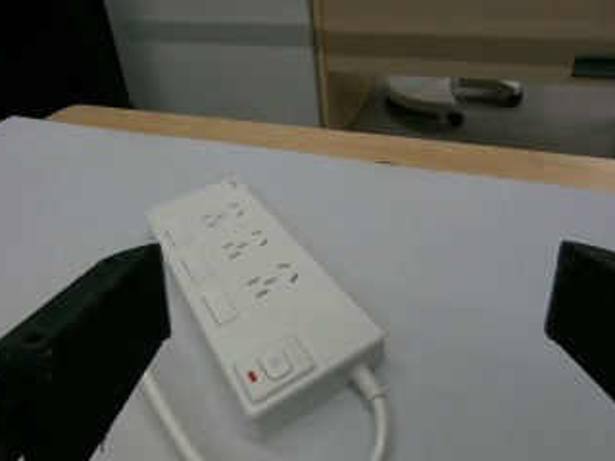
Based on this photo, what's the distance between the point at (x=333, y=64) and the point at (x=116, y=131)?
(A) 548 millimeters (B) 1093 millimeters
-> B
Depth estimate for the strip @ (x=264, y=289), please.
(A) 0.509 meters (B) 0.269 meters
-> B
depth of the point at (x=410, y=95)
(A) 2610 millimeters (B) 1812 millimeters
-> B
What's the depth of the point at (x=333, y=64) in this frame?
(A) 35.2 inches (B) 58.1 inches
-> B
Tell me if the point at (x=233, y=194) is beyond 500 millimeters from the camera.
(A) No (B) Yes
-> A
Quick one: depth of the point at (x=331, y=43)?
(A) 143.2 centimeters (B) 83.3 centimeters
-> A
